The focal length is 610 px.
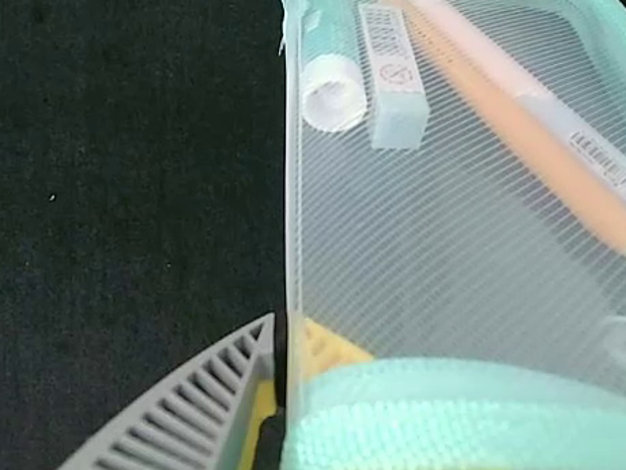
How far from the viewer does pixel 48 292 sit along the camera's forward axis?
10.78 inches

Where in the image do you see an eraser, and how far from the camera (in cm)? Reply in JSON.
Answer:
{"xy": [392, 78], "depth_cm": 19.3}

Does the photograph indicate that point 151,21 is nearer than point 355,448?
No

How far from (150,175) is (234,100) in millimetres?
48

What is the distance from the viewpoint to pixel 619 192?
17.0cm

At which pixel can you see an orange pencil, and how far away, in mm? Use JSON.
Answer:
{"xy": [521, 141], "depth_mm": 186}

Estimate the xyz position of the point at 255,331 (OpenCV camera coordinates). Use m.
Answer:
(-0.012, 0.020, 0.127)

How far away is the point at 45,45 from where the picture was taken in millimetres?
264

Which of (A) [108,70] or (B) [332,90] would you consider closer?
(B) [332,90]

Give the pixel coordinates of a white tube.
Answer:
[331, 45]

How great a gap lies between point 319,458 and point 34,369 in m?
0.226

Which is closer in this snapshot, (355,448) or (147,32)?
(355,448)

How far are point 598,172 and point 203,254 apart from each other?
0.529ft

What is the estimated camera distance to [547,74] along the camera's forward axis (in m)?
0.214

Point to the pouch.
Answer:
(464, 270)

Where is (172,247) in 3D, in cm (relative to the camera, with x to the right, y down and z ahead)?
(-6.1, 0.5, 26.8)

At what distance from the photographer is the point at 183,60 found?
261 millimetres

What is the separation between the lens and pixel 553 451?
90 millimetres

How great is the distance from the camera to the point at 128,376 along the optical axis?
0.275 meters

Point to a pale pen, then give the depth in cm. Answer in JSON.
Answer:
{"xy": [580, 147], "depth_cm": 18.1}

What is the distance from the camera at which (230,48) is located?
0.259 meters
